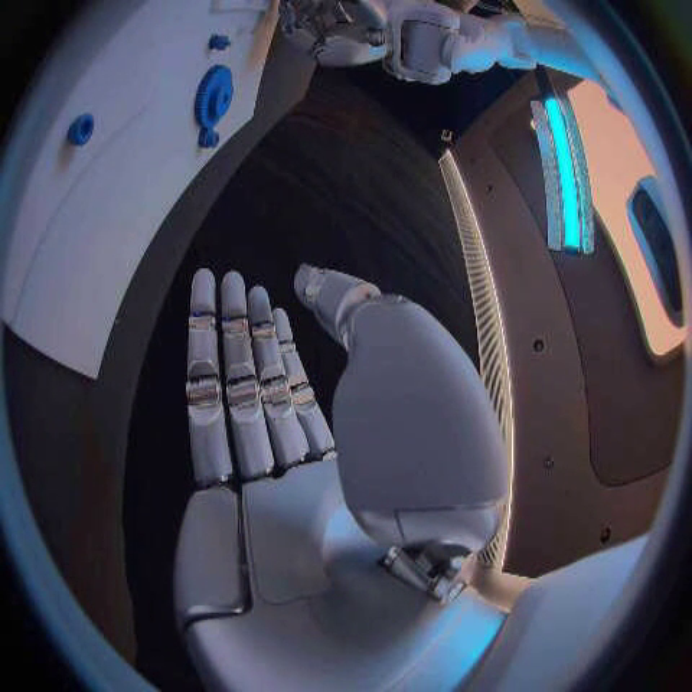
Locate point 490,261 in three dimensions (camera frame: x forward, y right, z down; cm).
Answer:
(138.0, 133.5, -59.7)

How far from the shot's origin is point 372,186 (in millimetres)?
1081

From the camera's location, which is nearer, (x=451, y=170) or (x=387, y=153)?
(x=387, y=153)

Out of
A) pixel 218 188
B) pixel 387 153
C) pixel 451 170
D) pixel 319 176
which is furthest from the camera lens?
pixel 451 170

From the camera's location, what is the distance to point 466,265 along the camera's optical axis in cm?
160.5

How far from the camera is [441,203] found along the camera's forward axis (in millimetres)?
1627

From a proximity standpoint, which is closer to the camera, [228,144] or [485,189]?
[228,144]

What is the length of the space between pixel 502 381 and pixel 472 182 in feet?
5.57

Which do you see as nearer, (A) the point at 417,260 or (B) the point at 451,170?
(A) the point at 417,260

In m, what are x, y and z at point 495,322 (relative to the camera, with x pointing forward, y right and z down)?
(1.313, 1.271, -0.151)

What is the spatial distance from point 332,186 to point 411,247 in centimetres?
58.7

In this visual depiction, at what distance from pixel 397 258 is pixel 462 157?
192.3 centimetres

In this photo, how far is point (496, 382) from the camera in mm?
1223

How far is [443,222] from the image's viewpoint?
152.8cm

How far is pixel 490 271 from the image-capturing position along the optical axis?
137.7 cm

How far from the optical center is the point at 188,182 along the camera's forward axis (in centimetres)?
16.2

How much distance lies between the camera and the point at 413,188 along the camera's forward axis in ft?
4.46

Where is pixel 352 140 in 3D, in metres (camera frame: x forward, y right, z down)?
(1.094, 0.079, -1.165)

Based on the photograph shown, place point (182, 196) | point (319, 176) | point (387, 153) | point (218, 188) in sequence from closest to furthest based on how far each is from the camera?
point (182, 196), point (218, 188), point (319, 176), point (387, 153)

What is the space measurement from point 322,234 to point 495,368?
1478 mm

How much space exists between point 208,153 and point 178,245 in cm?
11.1

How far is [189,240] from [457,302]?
1607mm

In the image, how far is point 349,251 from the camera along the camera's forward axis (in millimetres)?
887
